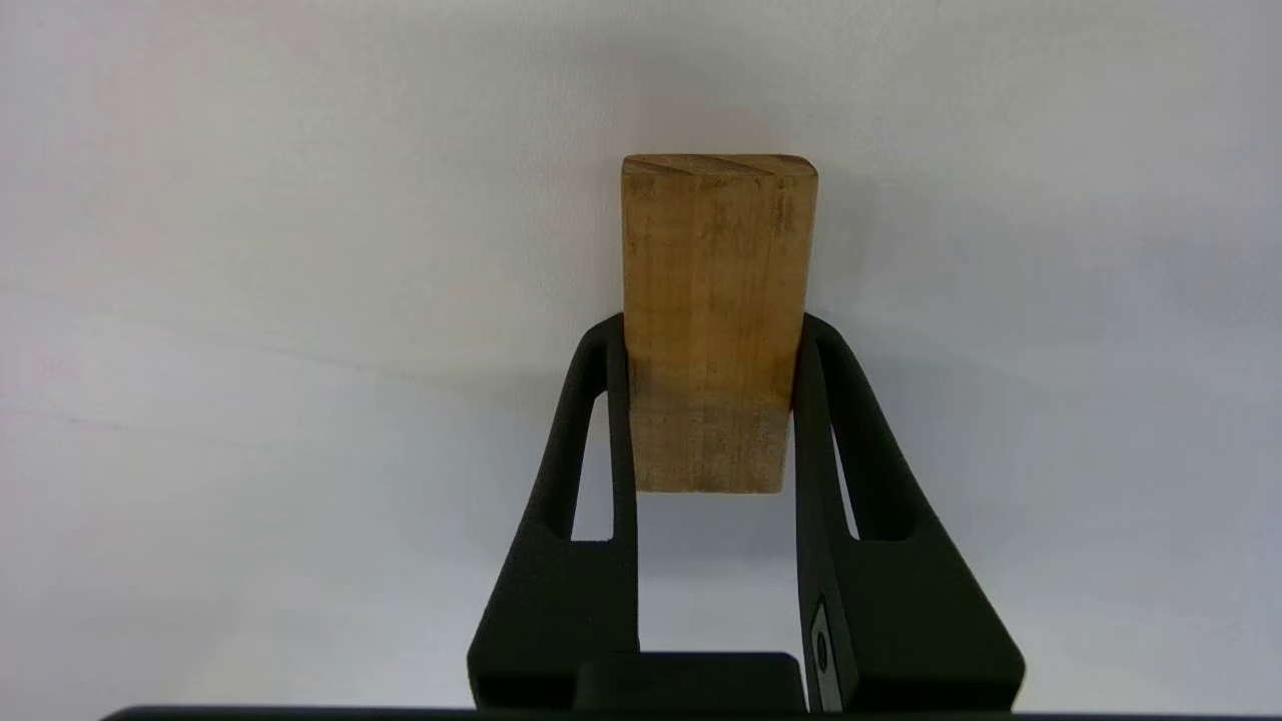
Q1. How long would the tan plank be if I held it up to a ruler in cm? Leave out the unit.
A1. 7.0

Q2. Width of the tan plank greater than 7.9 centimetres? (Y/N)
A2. N.

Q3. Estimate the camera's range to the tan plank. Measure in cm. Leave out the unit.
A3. 11.3

